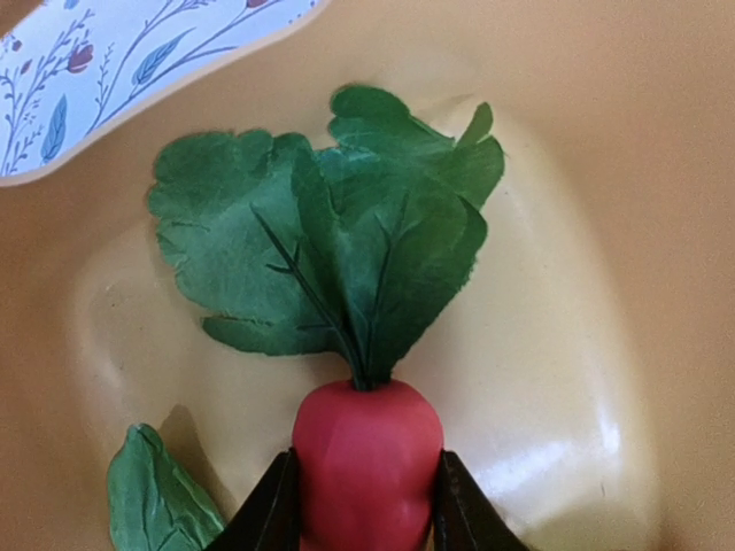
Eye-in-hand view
**What's the camera depth reading for the red radish at (368, 454)?**
7.9cm.

**If you measured straight from point (690, 323) to the red radish at (368, 454) with a ruler, what would you get?**
12.3cm.

**How far away does point (667, 358) sit from the point where this was shot?**
10.3cm.

**Going by depth from the camera, is point (453, 437) the nearer one relative to point (458, 472)?**
No.

